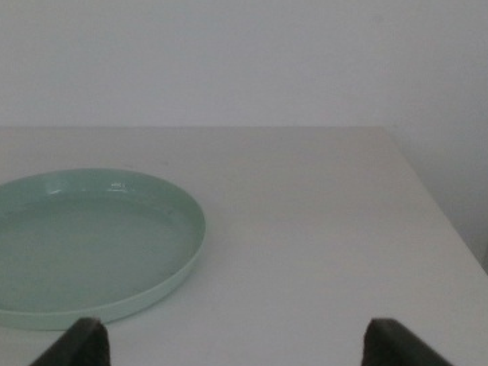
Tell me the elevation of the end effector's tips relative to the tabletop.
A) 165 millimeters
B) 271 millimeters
A
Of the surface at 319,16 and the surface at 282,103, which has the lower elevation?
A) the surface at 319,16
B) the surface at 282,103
B
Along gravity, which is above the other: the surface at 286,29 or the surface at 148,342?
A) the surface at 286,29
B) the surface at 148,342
A
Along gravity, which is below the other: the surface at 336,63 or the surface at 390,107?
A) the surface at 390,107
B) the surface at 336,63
A
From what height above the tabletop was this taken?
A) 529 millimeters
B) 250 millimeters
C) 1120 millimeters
B
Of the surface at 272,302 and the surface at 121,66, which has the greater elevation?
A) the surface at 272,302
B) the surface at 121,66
B
